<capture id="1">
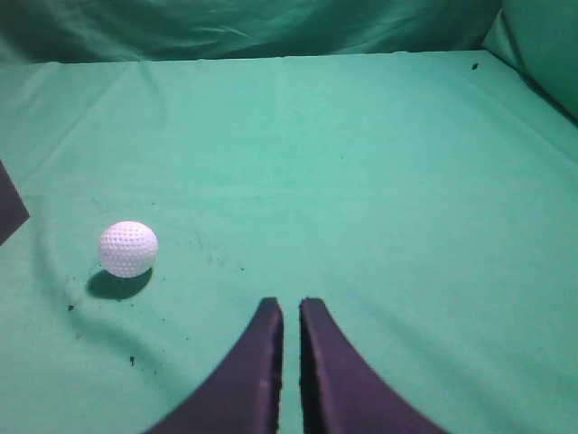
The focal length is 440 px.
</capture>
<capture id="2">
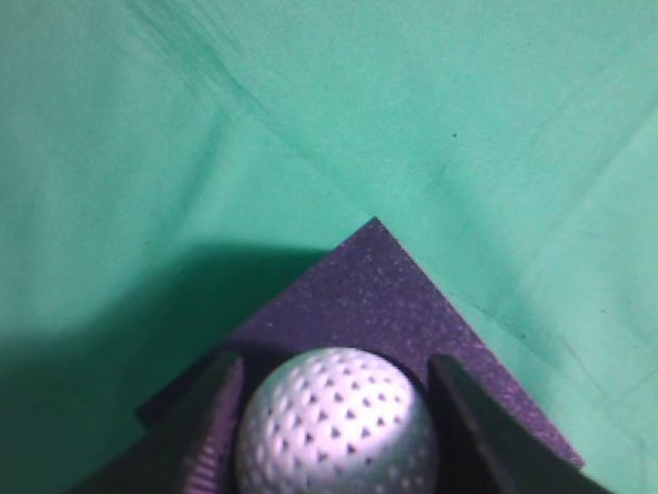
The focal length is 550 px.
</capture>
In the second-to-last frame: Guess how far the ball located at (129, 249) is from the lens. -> 29.8cm.
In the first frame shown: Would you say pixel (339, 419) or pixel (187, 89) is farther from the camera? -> Pixel (187, 89).
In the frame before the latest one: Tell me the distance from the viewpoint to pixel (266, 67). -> 64.8cm.
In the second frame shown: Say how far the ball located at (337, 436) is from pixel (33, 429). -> 19.0cm.
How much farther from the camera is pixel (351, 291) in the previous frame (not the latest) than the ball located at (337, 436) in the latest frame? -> 20.1cm.
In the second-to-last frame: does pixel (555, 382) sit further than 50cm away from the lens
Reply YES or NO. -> NO.
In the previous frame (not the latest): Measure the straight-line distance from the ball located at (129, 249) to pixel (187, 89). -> 35.4cm.
